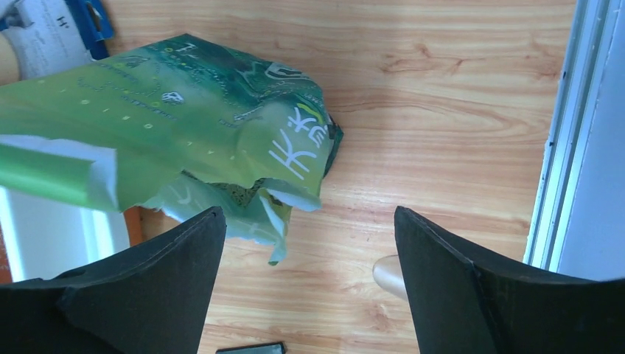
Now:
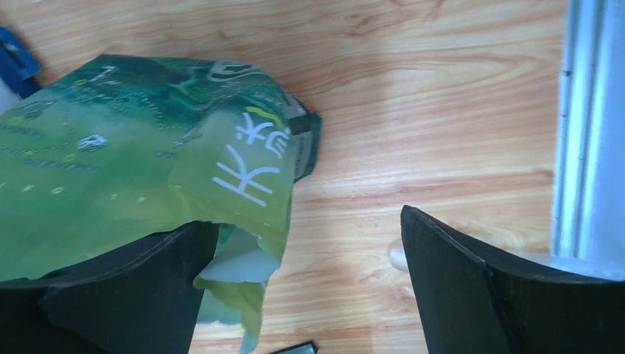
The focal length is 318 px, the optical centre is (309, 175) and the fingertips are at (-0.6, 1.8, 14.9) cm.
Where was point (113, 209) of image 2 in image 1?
[190, 153]
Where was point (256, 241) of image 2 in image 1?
[299, 189]
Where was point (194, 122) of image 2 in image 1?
[251, 105]
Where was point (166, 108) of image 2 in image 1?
[231, 87]
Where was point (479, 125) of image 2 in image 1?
[473, 169]
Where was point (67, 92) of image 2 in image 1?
[158, 54]
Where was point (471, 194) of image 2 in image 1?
[455, 228]
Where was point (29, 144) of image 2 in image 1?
[127, 85]
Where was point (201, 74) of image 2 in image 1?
[261, 69]
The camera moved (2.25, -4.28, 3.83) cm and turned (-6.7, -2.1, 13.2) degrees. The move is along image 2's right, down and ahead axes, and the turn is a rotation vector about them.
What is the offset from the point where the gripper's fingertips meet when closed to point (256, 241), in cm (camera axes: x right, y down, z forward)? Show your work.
In image 1: (299, 189)
Lens distortion: small
With the camera's turn undone = (299, 189) rotated by (6.7, 2.1, -13.2) degrees = (310, 153)
Shift in y = 153 - 241 = -88 px
Pixels from centre = 153 - 175 = -22 px
Depth = (focal length × move down - pixels from centre × move ahead) / shift = (318 × (-4.28) - (-22) × 3.83) / (-88) = (-1361.04 - (-84.26)) / (-88) = -1276.78 / (-88) = 14.5 cm
Right of the camera = (x - centre x) × depth / focal length = (256 - 309) × 14.5 / 318 = -2.4 cm
Down from the camera = (y - centre y) × depth / focal length = (241 - 175) × 14.5 / 318 = 3.0 cm
Offset = (right, down, depth) - fingertips = (-2.4, 3.0, 14.5) - (-0.6, 1.8, 14.9) = (-1.8, 1.2, -0.4) cm
Between the fingers? yes
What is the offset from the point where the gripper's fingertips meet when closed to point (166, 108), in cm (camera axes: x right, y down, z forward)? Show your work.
In image 1: (231, 87)
Lens distortion: small
With the camera's turn undone = (231, 87) rotated by (6.7, 2.1, -13.2) degrees = (218, 67)
Shift in x = 218 - 166 = 52 px
Pixels from centre = 218 - 309 = -91 px
Depth = (focal length × move right - pixels from centre × move ahead) / shift = (318 × 2.25 - (-91) × 3.83) / 52 = (715.5 - (-348.53)) / 52 = 1064.03 / 52 = 20.5 cm
Right of the camera = (x - centre x) × depth / focal length = (166 - 309) × 20.5 / 318 = -9.2 cm
Down from the camera = (y - centre y) × depth / focal length = (108 - 175) × 20.5 / 318 = -4.3 cm
Offset = (right, down, depth) - fingertips = (-9.2, -4.3, 20.5) - (-0.6, 1.8, 14.9) = (-8.6, -6.1, 5.6) cm
Between the fingers? no
